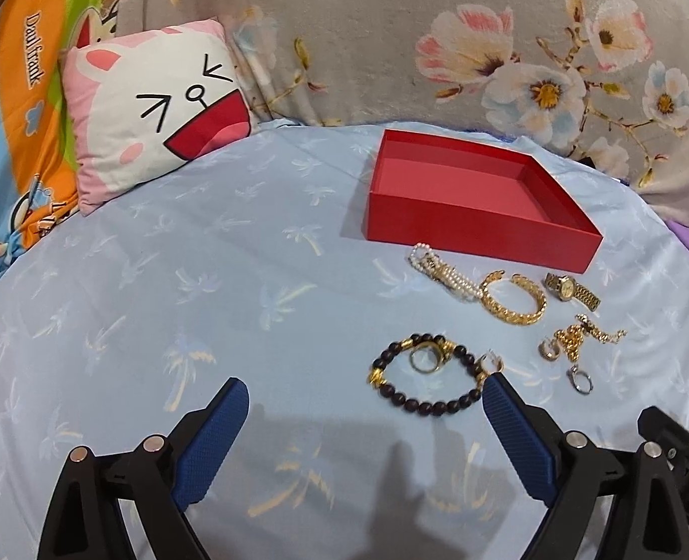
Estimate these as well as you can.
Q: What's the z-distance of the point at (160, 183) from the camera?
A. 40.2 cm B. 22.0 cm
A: A
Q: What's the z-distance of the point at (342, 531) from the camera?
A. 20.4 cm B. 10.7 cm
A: B
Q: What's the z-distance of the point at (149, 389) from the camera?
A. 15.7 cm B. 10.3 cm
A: A
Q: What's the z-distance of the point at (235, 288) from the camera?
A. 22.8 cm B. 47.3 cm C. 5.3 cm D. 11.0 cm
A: A
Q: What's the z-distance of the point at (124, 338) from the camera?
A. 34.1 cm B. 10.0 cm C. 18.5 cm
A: C
